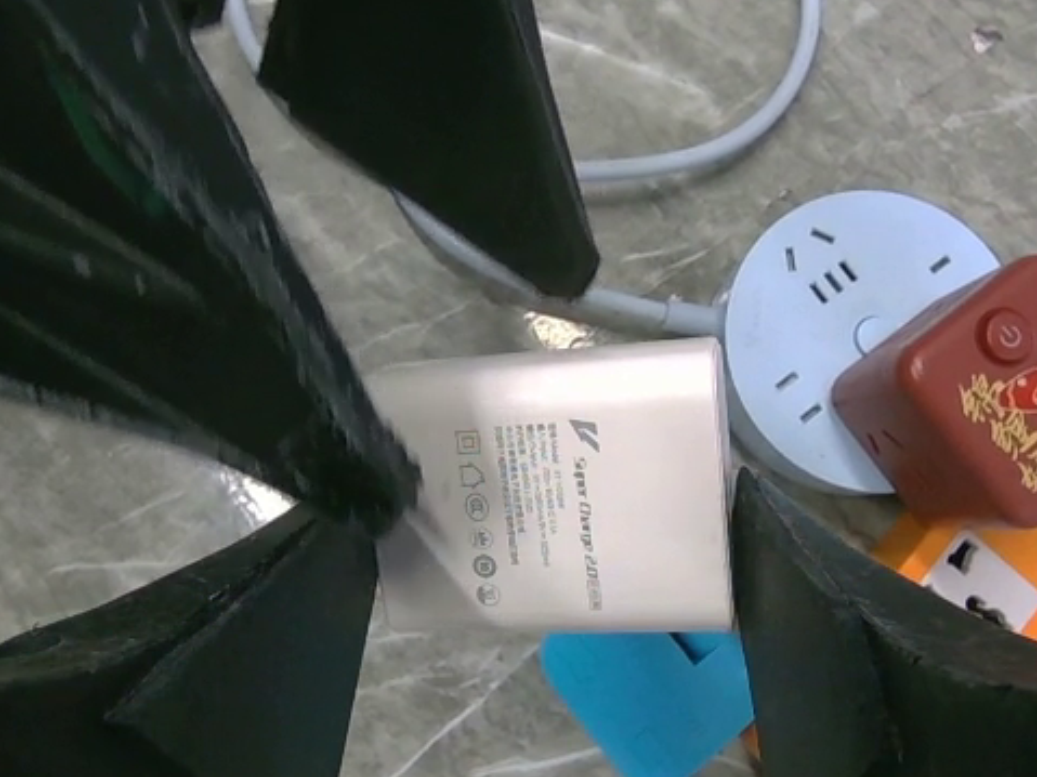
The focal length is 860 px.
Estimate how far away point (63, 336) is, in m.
0.102
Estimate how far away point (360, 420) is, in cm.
10.2
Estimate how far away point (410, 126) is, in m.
0.159
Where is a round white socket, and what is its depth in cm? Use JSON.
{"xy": [849, 327], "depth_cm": 27.6}
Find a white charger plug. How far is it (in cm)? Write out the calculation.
Location: (557, 481)
Endpoints: (420, 508), (731, 483)
Apparent size = sqrt((731 - 420)^2 + (508 - 483)^2) = 312 px
Physical size ≈ 4.9 cm
Depth = focal length * physical size / apparent size = 860 * 4.9 / 312 = 13.5 cm
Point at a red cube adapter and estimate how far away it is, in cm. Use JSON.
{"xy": [1001, 394], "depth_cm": 21.4}
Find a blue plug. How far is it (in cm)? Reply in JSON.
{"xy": [654, 704], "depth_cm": 26.8}
